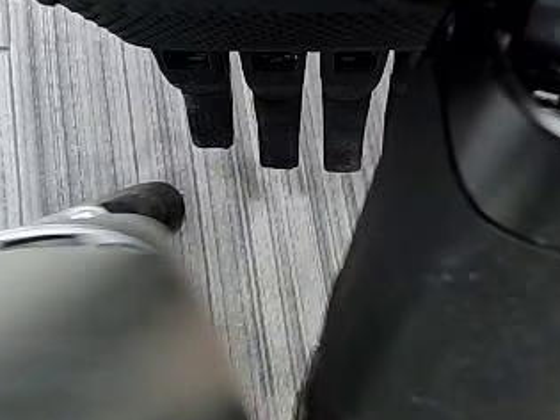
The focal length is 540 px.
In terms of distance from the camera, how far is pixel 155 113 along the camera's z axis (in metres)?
0.636

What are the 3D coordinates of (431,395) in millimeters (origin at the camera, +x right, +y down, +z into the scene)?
(18, 22, 66)

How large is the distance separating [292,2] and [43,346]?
105 millimetres

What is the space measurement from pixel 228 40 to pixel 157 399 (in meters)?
0.089

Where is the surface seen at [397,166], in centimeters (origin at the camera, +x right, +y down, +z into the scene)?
(1.3, -0.5, 6.1)

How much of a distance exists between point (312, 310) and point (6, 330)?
0.536 metres

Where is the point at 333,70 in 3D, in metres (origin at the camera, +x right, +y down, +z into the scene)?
(0.012, -0.033, 0.122)

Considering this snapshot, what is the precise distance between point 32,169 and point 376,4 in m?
0.613

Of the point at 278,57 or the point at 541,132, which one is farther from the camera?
the point at 278,57

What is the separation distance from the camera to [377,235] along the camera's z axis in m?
0.065

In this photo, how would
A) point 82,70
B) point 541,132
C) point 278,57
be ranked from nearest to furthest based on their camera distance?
1. point 541,132
2. point 278,57
3. point 82,70

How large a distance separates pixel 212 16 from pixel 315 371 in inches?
2.13

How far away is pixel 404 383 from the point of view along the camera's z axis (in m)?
0.066

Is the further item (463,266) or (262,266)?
(262,266)

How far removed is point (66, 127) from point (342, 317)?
23.86 inches

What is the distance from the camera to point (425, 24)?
0.249 feet

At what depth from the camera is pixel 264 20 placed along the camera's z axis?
0.267 feet

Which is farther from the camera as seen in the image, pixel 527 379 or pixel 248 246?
pixel 248 246

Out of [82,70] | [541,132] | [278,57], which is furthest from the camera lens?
[82,70]

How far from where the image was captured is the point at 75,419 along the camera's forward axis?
0.384ft

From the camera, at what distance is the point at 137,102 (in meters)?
0.634

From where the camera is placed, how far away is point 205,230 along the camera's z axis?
634 millimetres

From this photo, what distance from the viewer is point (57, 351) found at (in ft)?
0.436
